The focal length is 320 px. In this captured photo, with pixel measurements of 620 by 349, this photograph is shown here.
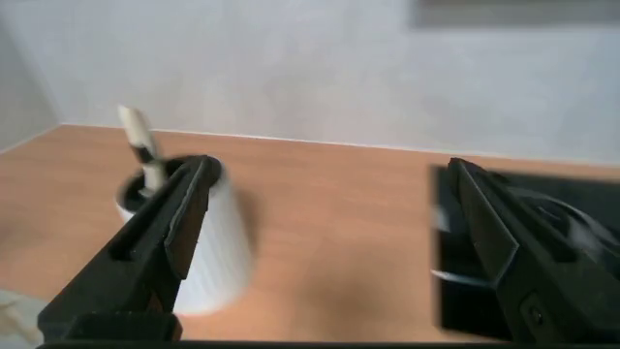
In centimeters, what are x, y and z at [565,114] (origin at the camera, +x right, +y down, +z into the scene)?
(59.6, -13.5, 71.5)

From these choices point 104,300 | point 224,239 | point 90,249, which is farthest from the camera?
point 90,249

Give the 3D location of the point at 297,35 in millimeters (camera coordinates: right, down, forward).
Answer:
(-22, -337, 765)

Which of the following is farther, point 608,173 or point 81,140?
point 81,140

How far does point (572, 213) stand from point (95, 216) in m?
0.947

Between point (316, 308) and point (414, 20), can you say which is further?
point (414, 20)

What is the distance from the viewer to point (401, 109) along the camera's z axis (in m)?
0.802

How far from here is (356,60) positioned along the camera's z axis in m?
0.762

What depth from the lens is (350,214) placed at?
0.620 metres

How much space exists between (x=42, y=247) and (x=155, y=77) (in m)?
0.555

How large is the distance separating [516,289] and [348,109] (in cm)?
78.6

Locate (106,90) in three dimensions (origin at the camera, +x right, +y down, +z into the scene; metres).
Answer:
(-0.663, -0.273, 1.030)

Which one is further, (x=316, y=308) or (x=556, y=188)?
(x=556, y=188)

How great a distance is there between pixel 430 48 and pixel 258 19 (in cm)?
41.5

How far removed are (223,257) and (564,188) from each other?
2.213 feet

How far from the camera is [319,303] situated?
0.468 metres

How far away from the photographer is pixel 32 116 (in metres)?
1.069

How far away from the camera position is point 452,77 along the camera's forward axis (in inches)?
28.62

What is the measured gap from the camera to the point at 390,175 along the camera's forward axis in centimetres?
71.5

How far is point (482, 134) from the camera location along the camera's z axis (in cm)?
78.7

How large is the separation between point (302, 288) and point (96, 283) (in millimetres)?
455

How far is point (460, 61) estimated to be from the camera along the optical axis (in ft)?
2.310

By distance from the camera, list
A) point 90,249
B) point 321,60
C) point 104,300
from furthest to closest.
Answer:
1. point 321,60
2. point 90,249
3. point 104,300
